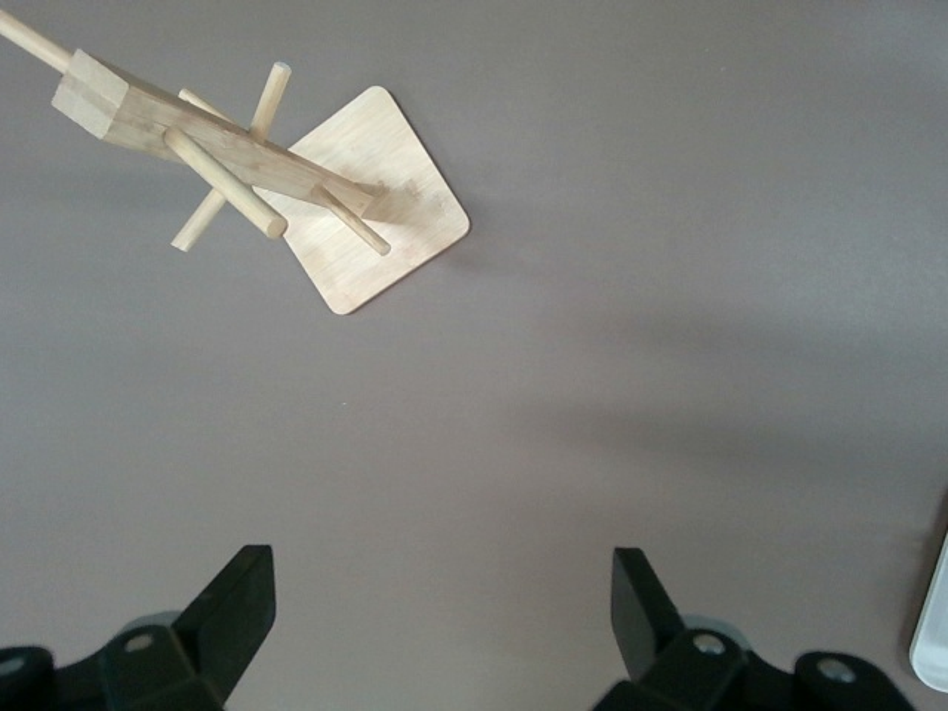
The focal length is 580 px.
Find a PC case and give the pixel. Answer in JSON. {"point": null}
From the wrist camera view, how far is the rack at [239, 157] from the fingertips, in cm? Answer in JSON. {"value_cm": 25.4}
